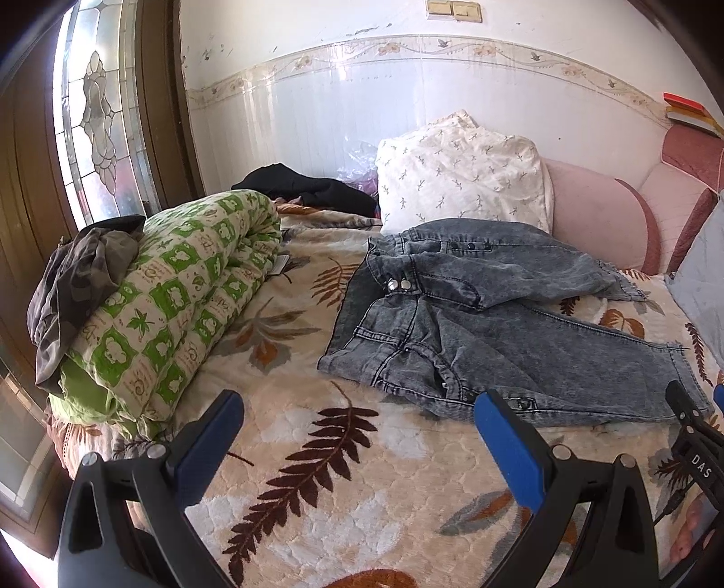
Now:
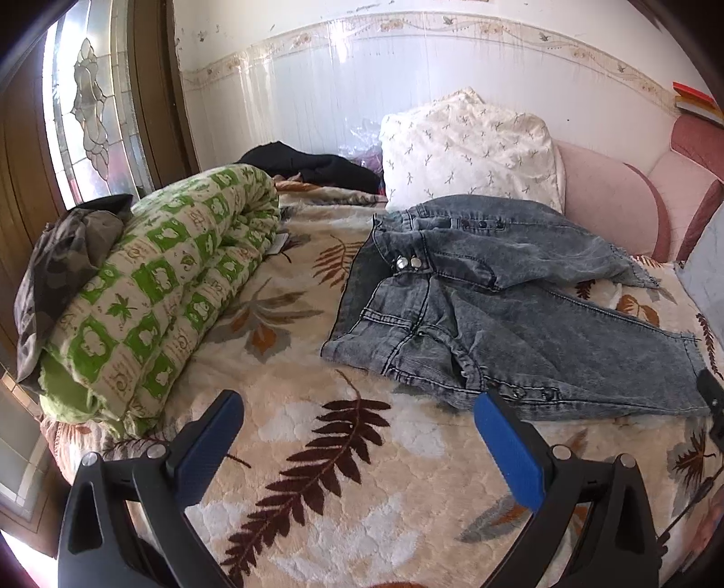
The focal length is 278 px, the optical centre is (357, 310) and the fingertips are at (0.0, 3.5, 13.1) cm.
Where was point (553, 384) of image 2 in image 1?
[529, 395]
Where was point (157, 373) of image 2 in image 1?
[170, 381]
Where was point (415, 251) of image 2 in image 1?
[405, 274]
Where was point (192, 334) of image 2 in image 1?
[201, 348]
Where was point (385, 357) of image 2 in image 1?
[374, 370]
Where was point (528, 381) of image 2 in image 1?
[505, 392]
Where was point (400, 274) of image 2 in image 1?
[391, 295]
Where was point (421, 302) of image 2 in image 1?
[409, 321]
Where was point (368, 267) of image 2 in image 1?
[361, 289]
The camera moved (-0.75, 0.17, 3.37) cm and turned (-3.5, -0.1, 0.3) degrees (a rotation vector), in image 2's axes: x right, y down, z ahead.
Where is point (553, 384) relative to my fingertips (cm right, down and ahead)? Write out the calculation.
Same point in image 1: (529, 395)
Lens distortion: too large to triangulate
Estimated depth ~ 21.1 cm
Right of the camera ~ 18.9 cm
Down from the camera ~ 7.1 cm
Offset = (right, down, depth) - fingertips = (18.9, 7.1, 21.1) - (0.0, 3.5, 13.1) = (18.9, 3.6, 8.0) cm
Between the fingers? no
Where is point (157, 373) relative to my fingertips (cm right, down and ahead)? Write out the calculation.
Same point in image 1: (170, 381)
Lens distortion: too large to triangulate
Estimated depth ~ 21.2 cm
Right of the camera ~ -19.2 cm
Down from the camera ~ 6.0 cm
Offset = (right, down, depth) - fingertips = (-19.2, 6.0, 21.2) - (0.0, 3.5, 13.1) = (-19.2, 2.5, 8.1) cm
Between the fingers? no
